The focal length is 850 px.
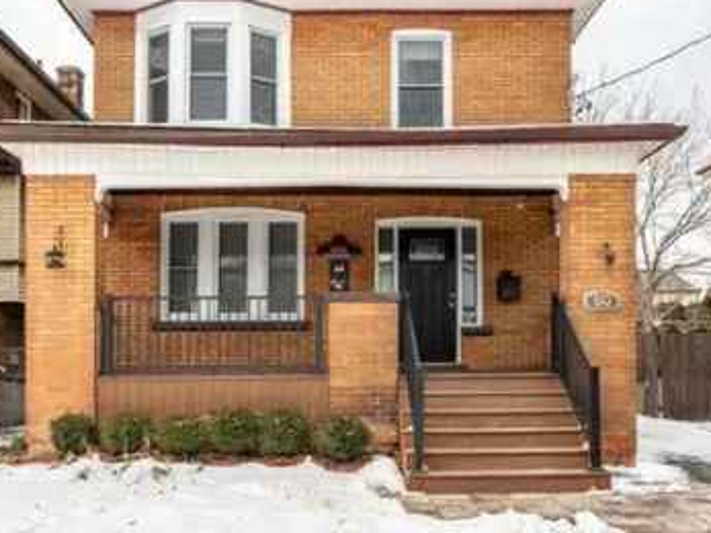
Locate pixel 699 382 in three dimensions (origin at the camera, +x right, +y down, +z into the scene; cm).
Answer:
(702, 236, 1748)

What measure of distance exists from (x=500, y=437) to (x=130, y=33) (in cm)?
840

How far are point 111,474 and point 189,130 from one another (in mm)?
4305

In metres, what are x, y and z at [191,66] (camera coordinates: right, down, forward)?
(-2.48, -3.02, 12.79)

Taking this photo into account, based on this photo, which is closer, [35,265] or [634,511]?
[634,511]

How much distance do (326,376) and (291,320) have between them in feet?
7.35

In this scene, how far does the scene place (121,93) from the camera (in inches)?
514

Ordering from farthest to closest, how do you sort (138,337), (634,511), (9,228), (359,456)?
(9,228), (138,337), (359,456), (634,511)

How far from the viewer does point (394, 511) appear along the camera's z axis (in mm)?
7679

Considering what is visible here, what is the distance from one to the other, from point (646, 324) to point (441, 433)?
709 inches

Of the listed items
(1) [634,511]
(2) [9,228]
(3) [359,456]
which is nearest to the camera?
(1) [634,511]

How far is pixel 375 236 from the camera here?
41.9 feet

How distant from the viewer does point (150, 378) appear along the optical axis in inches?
409

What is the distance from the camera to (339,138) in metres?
10.5

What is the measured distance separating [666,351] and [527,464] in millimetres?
9472

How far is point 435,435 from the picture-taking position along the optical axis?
9715mm

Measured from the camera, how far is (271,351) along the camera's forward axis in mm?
12397

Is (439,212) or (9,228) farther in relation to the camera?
(9,228)

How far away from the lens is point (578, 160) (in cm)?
1062

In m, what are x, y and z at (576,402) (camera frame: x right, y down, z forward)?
(2.60, 1.60, 10.07)

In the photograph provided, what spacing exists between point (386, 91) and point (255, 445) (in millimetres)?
5953

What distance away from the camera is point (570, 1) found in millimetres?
12892

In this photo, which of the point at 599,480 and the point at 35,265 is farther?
the point at 35,265
